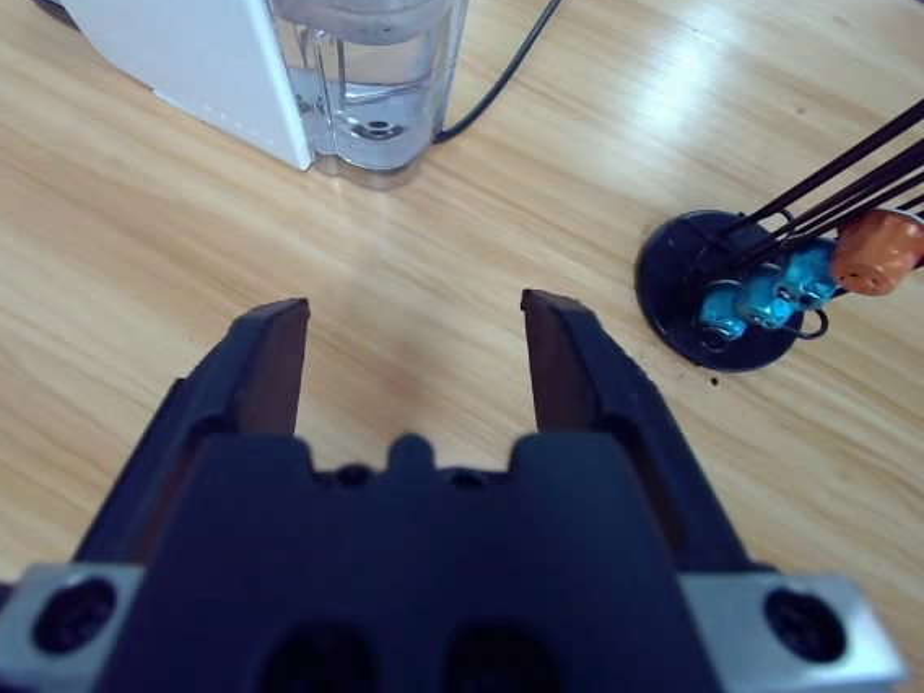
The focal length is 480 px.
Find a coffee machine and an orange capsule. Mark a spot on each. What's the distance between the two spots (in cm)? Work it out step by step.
Coffee machine: at (296, 30), depth ≈ 21.4 cm
Orange capsule: at (879, 252), depth ≈ 19.0 cm
Gap across the image ≈ 26.0 cm
Depth gap = 21.4 − 19.0 = 2.4 cm
Total distance = √(gap across the image² + depth gap²) = √(26.0² + 2.4²) = 26.1 cm
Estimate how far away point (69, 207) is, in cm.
31.7
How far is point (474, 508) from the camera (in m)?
0.053
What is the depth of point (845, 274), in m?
0.201
